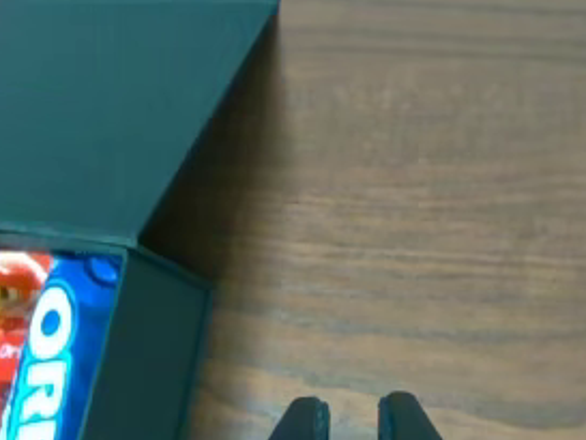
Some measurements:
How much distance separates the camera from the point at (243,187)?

37.0 centimetres

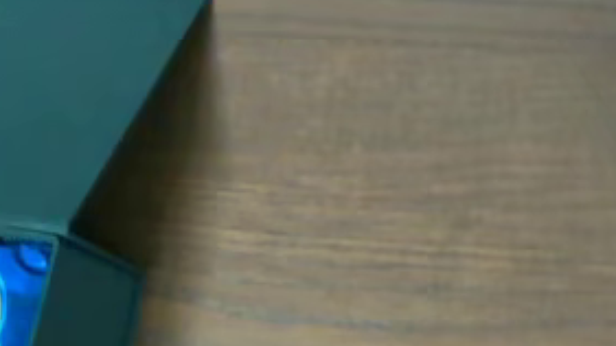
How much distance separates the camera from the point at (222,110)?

37.7 centimetres

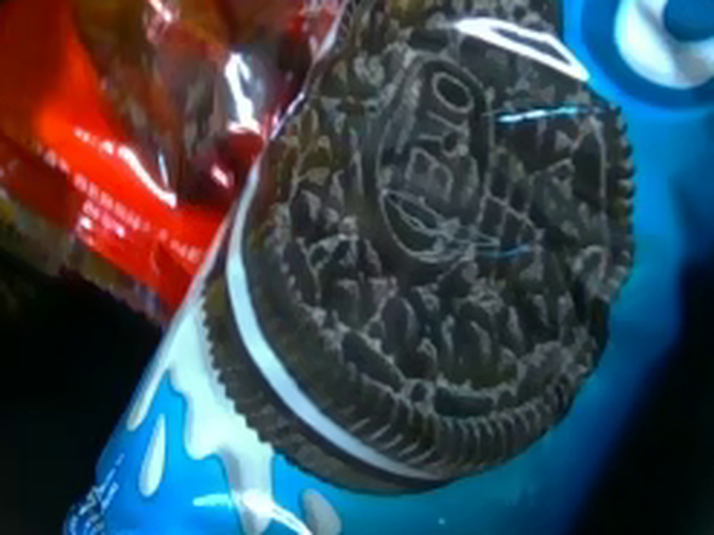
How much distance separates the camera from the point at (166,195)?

12.0 centimetres

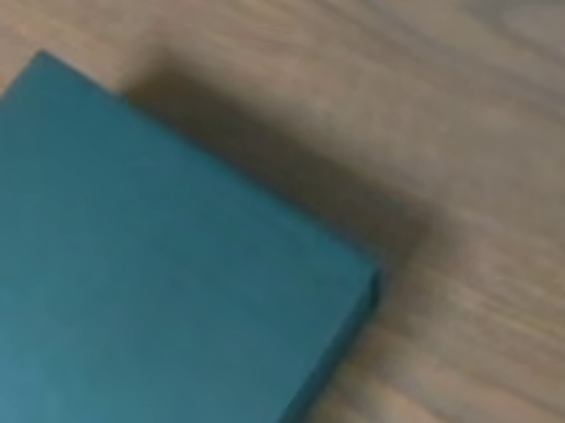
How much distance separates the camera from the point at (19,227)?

40.3 centimetres

